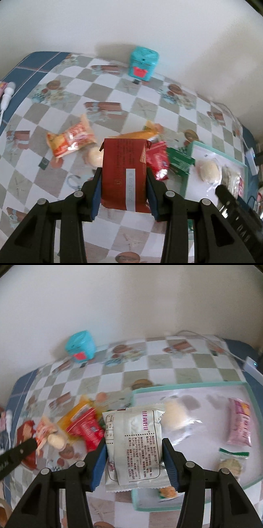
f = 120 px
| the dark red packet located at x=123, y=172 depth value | 9.9 centimeters |
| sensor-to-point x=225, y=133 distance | 36.2 centimeters |
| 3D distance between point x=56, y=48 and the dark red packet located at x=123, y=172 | 59.4 centimeters |
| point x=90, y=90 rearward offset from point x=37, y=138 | 9.1 centimeters |
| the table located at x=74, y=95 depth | 30.1 centimeters |
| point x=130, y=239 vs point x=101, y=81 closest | Point x=130, y=239 |
